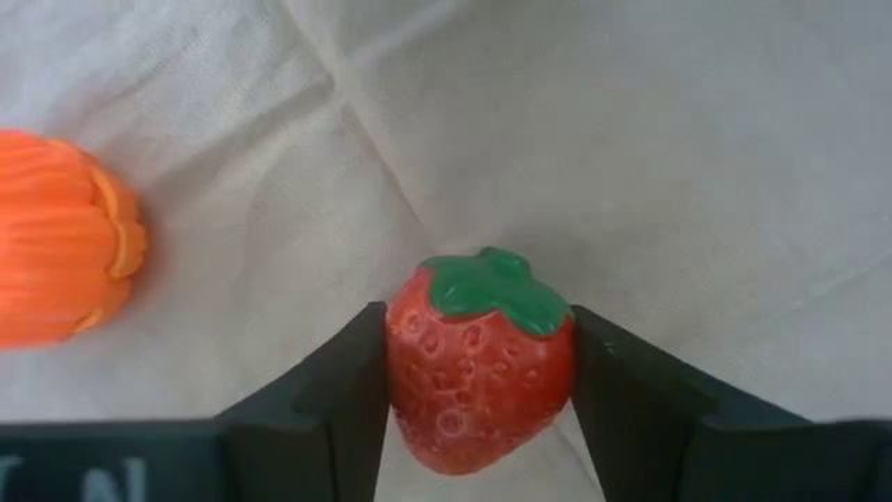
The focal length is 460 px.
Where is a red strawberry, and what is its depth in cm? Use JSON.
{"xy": [480, 354], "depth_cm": 8.4}
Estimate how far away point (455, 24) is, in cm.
11.7
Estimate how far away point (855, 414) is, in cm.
11.8
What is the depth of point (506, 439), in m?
0.088
